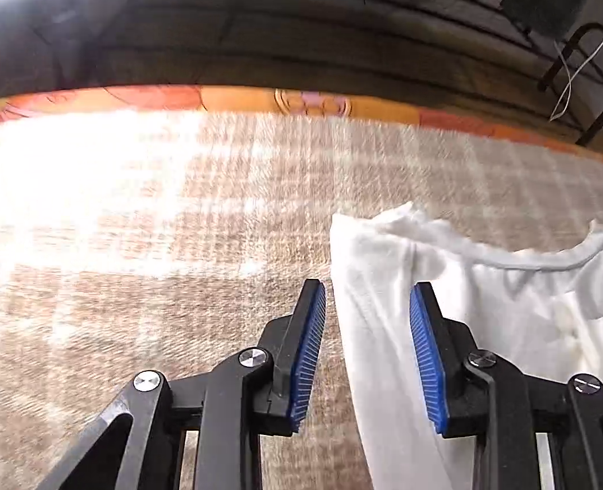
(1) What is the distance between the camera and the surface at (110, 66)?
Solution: 65 centimeters.
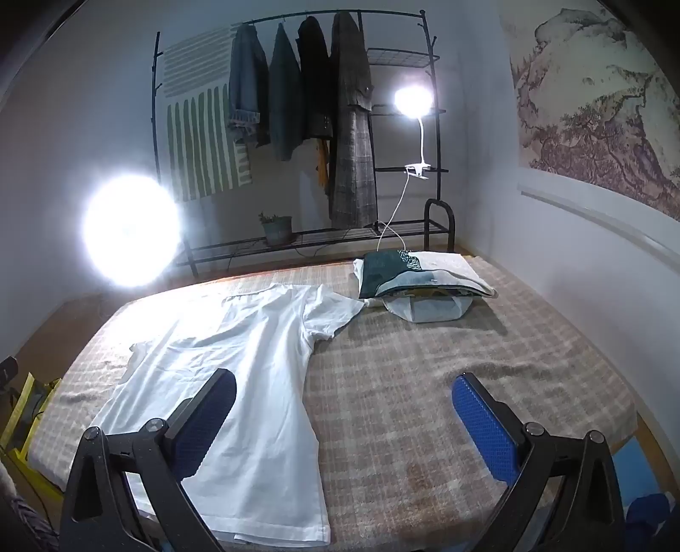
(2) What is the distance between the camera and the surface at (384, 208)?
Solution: 163 centimeters.
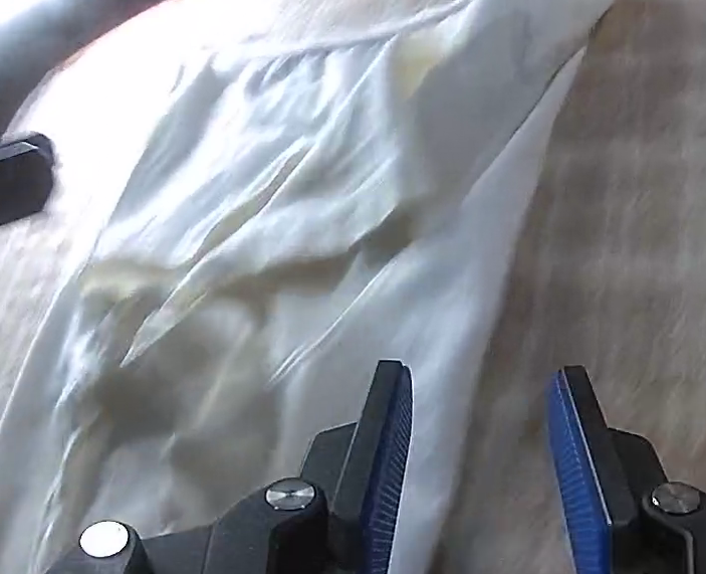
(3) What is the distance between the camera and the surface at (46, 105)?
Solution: 46 centimeters.
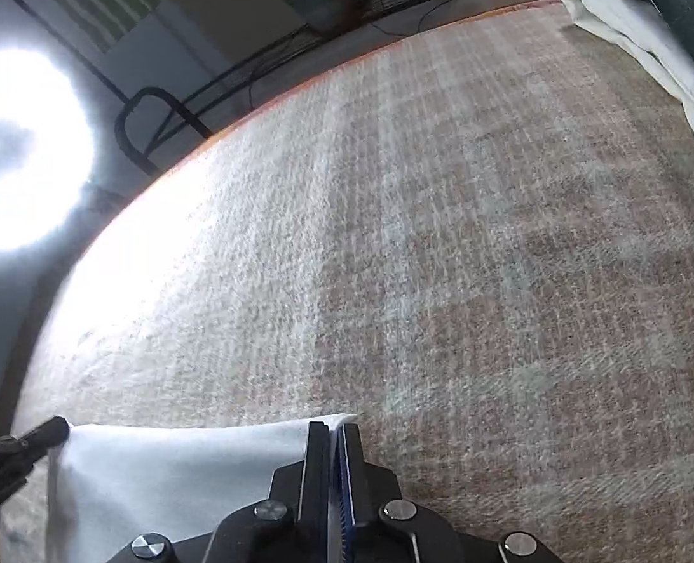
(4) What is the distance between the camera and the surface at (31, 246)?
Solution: 44 centimeters.
